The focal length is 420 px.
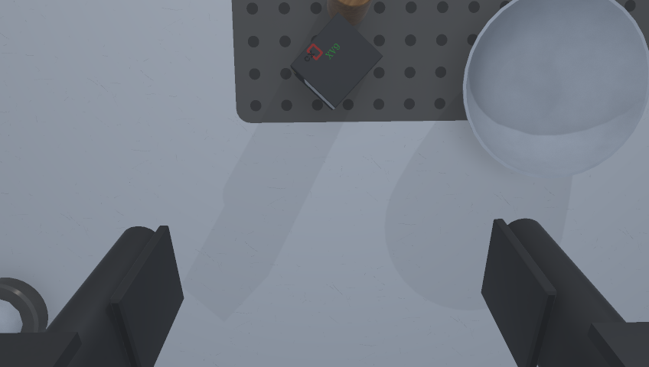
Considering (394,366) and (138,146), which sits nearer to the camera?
(138,146)

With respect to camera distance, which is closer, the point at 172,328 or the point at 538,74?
the point at 538,74

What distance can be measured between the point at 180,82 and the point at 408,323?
14.99 inches

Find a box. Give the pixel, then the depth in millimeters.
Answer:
(335,61), 370 millimeters

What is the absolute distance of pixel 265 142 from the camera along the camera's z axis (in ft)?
1.537

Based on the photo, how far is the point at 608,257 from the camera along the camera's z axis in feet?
1.627

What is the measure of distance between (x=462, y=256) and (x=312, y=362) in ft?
0.723

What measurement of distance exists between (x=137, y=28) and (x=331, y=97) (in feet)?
0.770

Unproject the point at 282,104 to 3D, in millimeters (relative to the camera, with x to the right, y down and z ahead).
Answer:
(-47, -87, 462)

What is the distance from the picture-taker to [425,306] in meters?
0.501

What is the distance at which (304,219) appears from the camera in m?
0.482

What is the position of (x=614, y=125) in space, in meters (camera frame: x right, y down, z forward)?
(0.295, -0.060, 0.429)

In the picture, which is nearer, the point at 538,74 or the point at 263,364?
the point at 538,74

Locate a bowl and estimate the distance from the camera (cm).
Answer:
(556, 85), 46.1 cm

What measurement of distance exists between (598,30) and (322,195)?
0.329m

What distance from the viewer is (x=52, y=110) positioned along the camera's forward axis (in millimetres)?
459

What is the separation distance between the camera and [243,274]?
49.1cm

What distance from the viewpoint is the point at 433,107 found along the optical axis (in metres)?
0.466

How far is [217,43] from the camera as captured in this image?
452 millimetres
